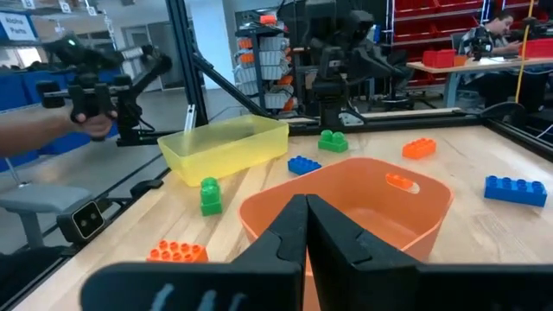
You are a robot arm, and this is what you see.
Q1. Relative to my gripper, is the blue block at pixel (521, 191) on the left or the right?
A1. right

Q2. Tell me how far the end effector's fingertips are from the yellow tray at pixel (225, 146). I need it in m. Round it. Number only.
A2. 0.45

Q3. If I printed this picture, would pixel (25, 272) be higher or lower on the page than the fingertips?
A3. lower

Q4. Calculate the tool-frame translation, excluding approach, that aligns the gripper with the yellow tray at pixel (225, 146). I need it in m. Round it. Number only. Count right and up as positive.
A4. [-0.11, -0.12]

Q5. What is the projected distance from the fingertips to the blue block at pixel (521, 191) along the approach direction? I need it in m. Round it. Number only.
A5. 0.23

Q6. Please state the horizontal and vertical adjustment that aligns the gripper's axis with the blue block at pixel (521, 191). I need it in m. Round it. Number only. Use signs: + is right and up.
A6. [0.31, -0.12]

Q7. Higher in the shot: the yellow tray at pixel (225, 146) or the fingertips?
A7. the yellow tray at pixel (225, 146)

